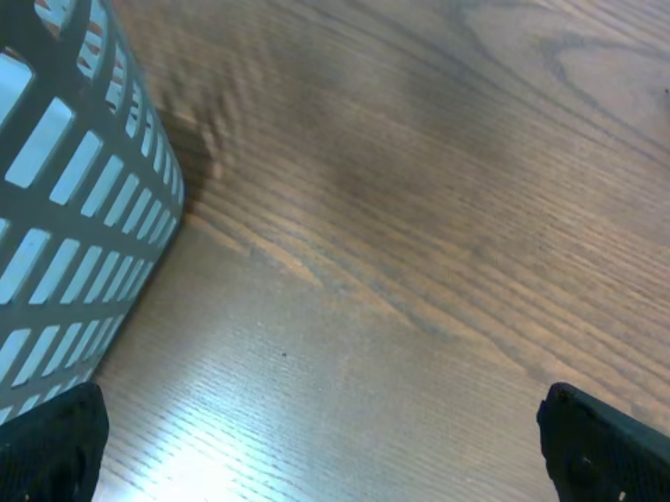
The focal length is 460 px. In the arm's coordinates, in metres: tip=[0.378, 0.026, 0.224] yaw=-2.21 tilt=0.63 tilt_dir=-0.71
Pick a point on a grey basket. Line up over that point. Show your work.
Grey basket: at (25, 180)
Spot straight below the gripper: (298, 354)
Offset right in the picture ≈ -0.079 m
Offset up in the picture ≈ 0.056 m
Picture right, in the arm's axes = (cos(yaw), sin(yaw)) = (cos(-2.21), sin(-2.21)) = (-0.597, -0.803)
Picture up, in the arm's axes = (-sin(yaw), cos(yaw)) = (0.803, -0.597)
Move = offset right · picture right + offset up · picture up = -0.079 · (-0.597, -0.803) + 0.056 · (0.803, -0.597) = (0.092, 0.030) m
Goal = tip + move = (0.378, 0.026) + (0.092, 0.030) = (0.470, 0.056) m
Distance to move = √(0.092² + 0.030²) = 0.097 m
Lined up before moving (within 0.02 m)? 0.097 ≥ 0.02, so no
